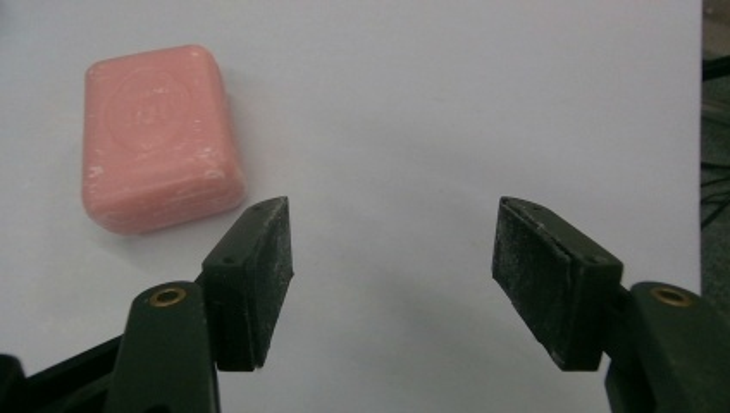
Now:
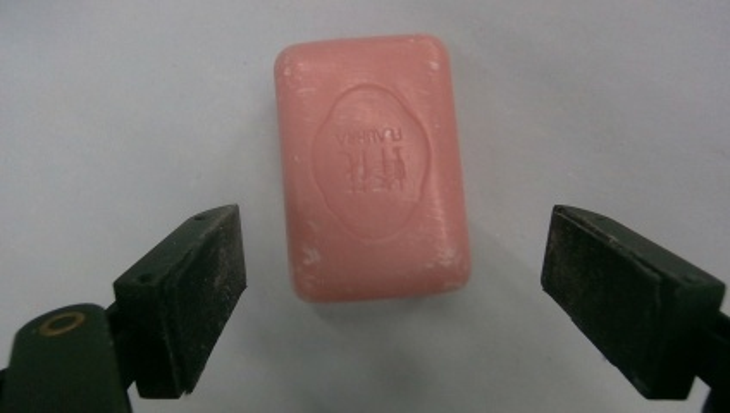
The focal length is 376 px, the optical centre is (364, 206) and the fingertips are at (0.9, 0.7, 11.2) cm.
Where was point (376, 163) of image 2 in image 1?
[151, 108]
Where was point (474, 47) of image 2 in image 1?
[253, 70]
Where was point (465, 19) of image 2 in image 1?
[246, 58]
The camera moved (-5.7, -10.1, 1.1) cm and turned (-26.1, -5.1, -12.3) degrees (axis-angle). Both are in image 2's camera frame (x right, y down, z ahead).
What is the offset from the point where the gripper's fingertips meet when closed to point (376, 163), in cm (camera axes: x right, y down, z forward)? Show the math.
Match in image 1: (151, 108)
Lens distortion: small
Corrected for the turn = (151, 108) rotated by (26.1, 5.1, 12.3) degrees = (190, -162)
Disparity in y = -162 - 163 = -325 px
Pixels from centre = -162 - 206 = -368 px
Depth = (focal length · move down - pixels from centre · move ahead) / disparity = (376 · (-10.1) - (-368) · 1.1) / (-325) = (-3797.6 - (-404.8)) / (-325) = -3392.8 / (-325) = 10.4 cm
Right of the camera = (x - centre x) · depth / focal length = (376 - 364) · 10.4 / 376 = 0.3 cm
Down from the camera = (y - centre y) · depth / focal length = (163 - 206) · 10.4 / 376 = -1.2 cm
From the fingertips = (right, down, depth) - fingertips = (0.3, -1.2, 10.4) - (0.9, 0.7, 11.2) = (-0.6, -1.9, -0.8) cm
Between the fingers? no
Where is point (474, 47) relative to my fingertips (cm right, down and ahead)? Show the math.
Match in image 1: (253, 70)
Lens distortion: small
Corrected for the turn = (253, 70) rotated by (26.1, 5.1, 12.3) degrees = (320, -203)
Disparity in y = -203 - 47 = -250 px
Pixels from centre = -203 - 206 = -409 px
Depth = (focal length · move down - pixels from centre · move ahead) / disparity = (376 · (-10.1) - (-409) · 1.1) / (-250) = (-3797.6 - (-449.9)) / (-250) = -3347.7 / (-250) = 13.4 cm
Right of the camera = (x - centre x) · depth / focal length = (474 - 364) · 13.4 / 376 = 3.9 cm
Down from the camera = (y - centre y) · depth / focal length = (47 - 206) · 13.4 / 376 = -5.7 cm
From the fingertips = (right, down, depth) - fingertips = (3.9, -5.7, 13.4) - (0.9, 0.7, 11.2) = (3.0, -6.4, 2.2) cm
Between the fingers? no
